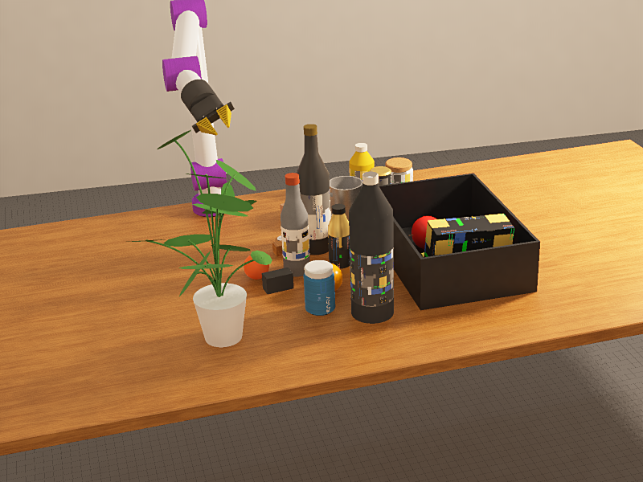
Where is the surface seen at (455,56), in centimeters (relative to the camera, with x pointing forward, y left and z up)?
(475.8, -61.0, 84.0)

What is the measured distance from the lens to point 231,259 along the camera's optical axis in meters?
2.402

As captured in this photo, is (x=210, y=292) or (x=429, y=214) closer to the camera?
(x=210, y=292)

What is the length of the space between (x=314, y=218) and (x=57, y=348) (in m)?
0.639

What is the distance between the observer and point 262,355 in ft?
6.680

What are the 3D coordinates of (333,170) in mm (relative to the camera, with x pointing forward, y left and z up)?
(4786, -53, 322)

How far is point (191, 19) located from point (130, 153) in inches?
90.01

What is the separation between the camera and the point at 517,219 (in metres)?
2.259

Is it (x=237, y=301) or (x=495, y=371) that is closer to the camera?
(x=237, y=301)

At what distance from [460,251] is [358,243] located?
270mm

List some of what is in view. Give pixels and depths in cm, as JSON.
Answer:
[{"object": "box", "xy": [277, 280], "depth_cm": 224.3}]

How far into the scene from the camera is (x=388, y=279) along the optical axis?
6.878ft

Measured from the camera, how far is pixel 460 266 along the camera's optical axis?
2.143 metres

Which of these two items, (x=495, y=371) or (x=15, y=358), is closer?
(x=15, y=358)

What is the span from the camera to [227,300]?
2043mm

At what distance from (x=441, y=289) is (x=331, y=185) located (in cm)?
50.9

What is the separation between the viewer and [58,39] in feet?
14.418

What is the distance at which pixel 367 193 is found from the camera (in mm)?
2024
